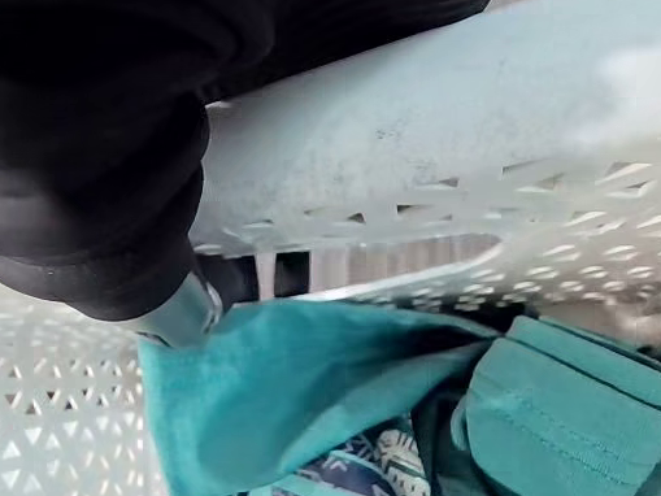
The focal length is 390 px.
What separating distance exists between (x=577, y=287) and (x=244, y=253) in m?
0.12

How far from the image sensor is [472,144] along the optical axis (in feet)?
0.22

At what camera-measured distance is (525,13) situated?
0.216ft

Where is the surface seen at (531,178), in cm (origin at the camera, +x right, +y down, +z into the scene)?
(3.5, -1.2, 7.4)

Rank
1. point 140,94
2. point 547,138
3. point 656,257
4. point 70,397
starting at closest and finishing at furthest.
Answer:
point 140,94
point 547,138
point 656,257
point 70,397

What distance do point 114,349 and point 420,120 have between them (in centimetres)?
21.0

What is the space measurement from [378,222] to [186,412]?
3.64 inches

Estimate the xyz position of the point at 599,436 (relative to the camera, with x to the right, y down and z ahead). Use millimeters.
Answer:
(82, 58, 127)

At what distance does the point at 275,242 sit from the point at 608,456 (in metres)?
0.12

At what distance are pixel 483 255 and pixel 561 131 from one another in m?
0.06

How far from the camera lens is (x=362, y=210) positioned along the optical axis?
0.08 metres

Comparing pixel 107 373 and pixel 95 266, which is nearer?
pixel 95 266

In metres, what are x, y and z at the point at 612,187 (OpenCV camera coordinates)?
(0.052, -0.011, 0.079)

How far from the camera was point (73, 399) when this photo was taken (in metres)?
0.18

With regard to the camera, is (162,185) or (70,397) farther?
(70,397)

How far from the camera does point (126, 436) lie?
0.681ft

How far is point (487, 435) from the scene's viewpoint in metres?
0.14

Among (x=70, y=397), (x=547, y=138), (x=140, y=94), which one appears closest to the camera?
(x=140, y=94)

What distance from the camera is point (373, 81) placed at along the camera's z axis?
0.07 m

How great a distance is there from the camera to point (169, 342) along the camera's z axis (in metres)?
0.10

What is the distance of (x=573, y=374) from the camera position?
137mm

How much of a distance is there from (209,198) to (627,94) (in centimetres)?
7.2

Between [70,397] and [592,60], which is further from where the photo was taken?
[70,397]
